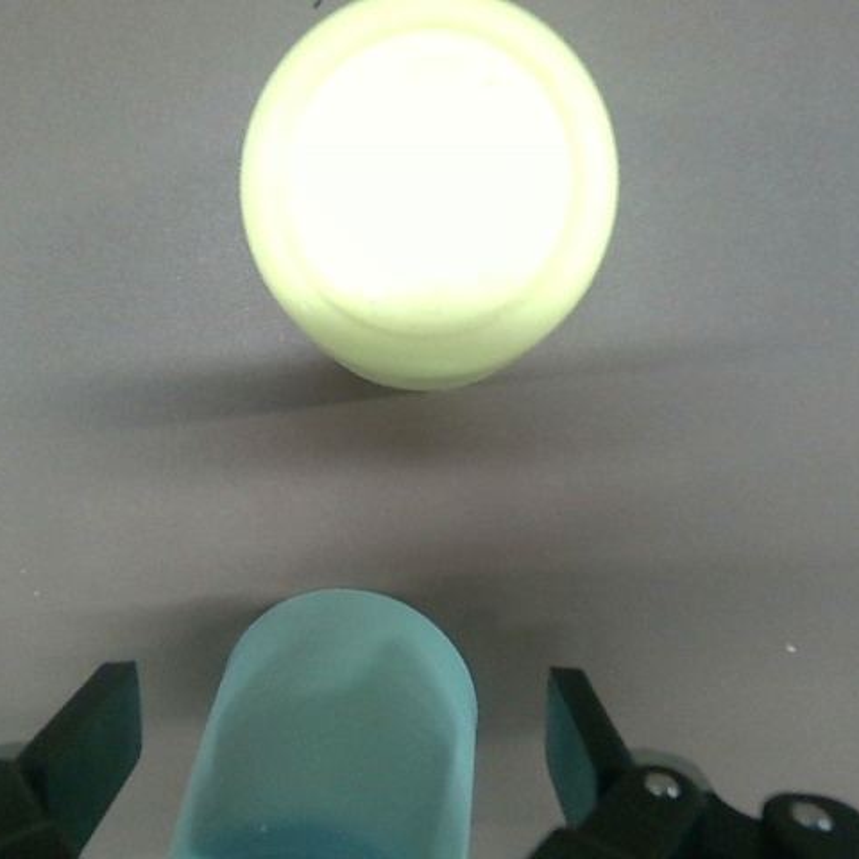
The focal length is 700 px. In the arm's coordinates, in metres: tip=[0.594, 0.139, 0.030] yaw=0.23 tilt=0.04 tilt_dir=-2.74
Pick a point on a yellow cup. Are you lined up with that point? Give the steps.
Yellow cup: pixel (430, 187)
Going straight down, the gripper lands at: (350, 684)
Gap right in the picture ≈ 0.019 m
Gap up in the picture ≈ 0.101 m
Picture right, in the arm's axes = (cos(yaw), sin(yaw)) = (cos(0.23), sin(0.23)) = (0.974, 0.228)
Picture up, in the arm's axes = (-sin(yaw), cos(yaw)) = (-0.228, 0.974)
Move = gap right × picture right + gap up × picture up = 0.019 × (0.974, 0.228) + 0.101 × (-0.228, 0.974) = (-0.005, 0.103) m
Goal = tip + move = (0.594, 0.139) + (-0.005, 0.103) = (0.589, 0.242) m
Distance to move = √((-0.005)² + 0.103²) = 0.103 m
Lined up (within 0.02 m)? 0.103 ≥ 0.02, so no
